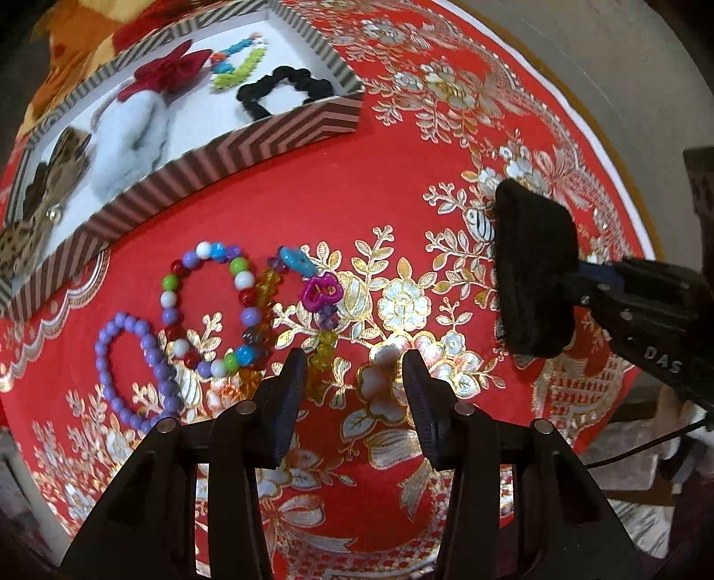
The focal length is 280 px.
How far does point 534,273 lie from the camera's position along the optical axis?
0.435ft

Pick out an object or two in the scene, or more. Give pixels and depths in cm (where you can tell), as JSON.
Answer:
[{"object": "striped box tray", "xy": [222, 147], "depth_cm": 11.5}, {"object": "black scrunchie", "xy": [285, 89], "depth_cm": 15.8}, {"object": "purple bead bracelet", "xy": [130, 362]}, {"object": "magenta charm", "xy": [321, 290], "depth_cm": 13.3}, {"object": "red bow", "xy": [169, 67]}, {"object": "white fluffy scrunchie", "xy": [130, 138]}]

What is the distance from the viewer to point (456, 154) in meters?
0.165

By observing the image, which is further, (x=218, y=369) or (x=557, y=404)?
(x=557, y=404)

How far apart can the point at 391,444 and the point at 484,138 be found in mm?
221

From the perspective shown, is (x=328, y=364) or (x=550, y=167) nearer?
(x=328, y=364)

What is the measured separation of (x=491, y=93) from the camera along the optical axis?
7.33 inches

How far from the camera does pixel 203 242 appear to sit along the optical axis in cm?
12.9

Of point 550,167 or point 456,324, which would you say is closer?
point 456,324

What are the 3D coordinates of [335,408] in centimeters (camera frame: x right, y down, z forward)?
(-0.9, 5.9, 13.1)

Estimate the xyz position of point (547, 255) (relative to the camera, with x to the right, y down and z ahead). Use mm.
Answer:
(112, -21, 129)

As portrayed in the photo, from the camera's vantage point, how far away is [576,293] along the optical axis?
4.50 inches

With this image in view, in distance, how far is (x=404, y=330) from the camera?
0.141 metres

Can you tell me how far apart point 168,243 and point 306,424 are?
129 millimetres

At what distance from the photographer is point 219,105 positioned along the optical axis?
0.151 m

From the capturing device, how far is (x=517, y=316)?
136mm

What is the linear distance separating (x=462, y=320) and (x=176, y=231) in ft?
0.568

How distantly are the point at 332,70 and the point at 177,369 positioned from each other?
8.20 inches
